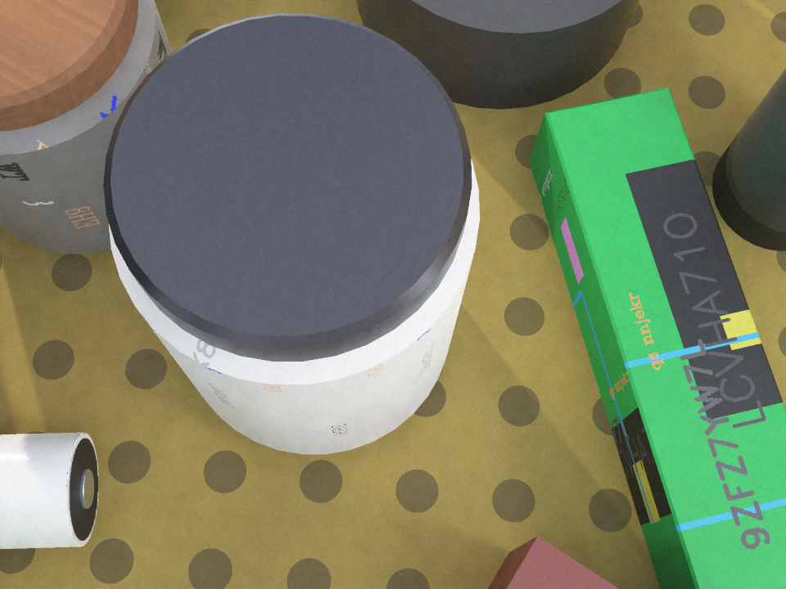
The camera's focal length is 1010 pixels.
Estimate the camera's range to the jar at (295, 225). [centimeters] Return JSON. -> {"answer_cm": 21.2}
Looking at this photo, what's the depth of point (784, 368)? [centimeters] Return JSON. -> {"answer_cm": 32.9}
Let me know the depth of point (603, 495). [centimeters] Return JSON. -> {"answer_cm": 31.5}
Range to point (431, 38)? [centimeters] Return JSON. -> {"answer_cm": 32.6}
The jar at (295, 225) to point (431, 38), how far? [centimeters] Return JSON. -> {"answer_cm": 13.7}
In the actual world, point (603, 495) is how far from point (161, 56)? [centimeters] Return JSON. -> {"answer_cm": 18.7}
